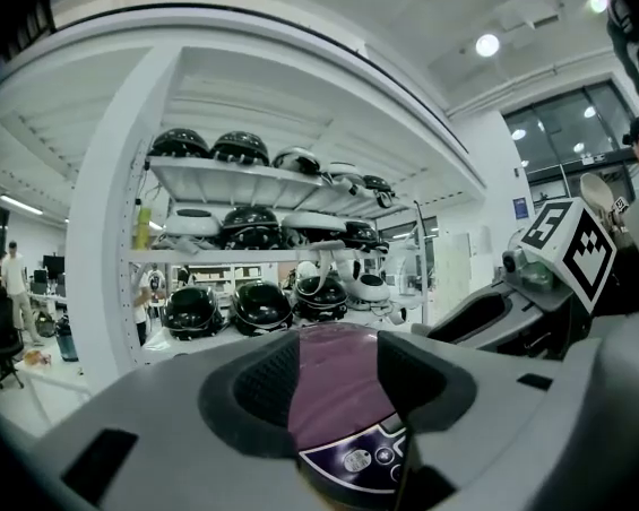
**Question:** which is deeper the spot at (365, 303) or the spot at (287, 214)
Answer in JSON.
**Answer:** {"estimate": "spot at (287, 214)"}

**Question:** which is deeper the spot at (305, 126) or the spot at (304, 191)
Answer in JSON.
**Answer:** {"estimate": "spot at (305, 126)"}

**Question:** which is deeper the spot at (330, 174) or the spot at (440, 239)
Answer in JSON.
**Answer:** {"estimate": "spot at (440, 239)"}

